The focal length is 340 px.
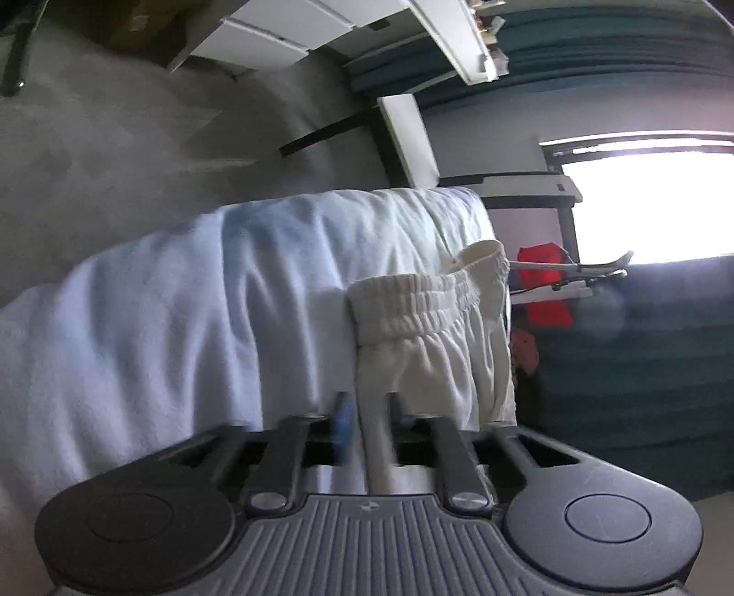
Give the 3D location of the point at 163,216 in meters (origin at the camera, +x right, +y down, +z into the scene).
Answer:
(-0.520, -0.252, 0.728)

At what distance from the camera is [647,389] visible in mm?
1491

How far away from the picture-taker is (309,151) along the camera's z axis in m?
1.295

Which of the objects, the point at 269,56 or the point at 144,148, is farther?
the point at 269,56

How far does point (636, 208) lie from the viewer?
1411mm

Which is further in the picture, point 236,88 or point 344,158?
point 344,158

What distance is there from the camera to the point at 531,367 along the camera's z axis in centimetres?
165.7

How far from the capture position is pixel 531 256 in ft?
4.223

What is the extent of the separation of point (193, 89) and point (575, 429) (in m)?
2.518

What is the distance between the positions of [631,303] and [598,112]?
1.079 metres

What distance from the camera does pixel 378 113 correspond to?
923mm

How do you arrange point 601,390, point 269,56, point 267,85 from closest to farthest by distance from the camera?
point 269,56, point 267,85, point 601,390

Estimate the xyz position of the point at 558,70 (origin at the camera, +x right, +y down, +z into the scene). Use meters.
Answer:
(0.964, -1.252, 1.203)

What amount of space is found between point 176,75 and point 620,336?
2.306m

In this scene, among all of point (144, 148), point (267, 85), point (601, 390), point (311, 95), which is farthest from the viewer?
point (601, 390)

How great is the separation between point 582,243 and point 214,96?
185.9 centimetres

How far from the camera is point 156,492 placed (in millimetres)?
55

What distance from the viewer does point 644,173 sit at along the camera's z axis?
1333 mm

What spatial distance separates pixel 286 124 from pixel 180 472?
1.403 metres

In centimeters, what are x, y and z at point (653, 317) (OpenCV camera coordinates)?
(156.6, 0.4, 139.6)

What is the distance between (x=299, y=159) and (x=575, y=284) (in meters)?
1.167

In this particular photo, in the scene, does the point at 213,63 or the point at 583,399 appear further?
the point at 583,399

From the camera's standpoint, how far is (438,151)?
1739mm
